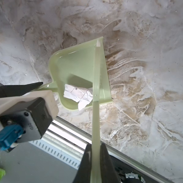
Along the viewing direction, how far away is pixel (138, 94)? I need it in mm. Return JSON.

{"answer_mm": 229}

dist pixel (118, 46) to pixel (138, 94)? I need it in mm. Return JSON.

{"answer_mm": 108}

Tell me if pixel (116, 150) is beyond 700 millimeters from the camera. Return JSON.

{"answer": false}

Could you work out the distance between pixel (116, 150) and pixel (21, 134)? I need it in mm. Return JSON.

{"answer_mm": 273}

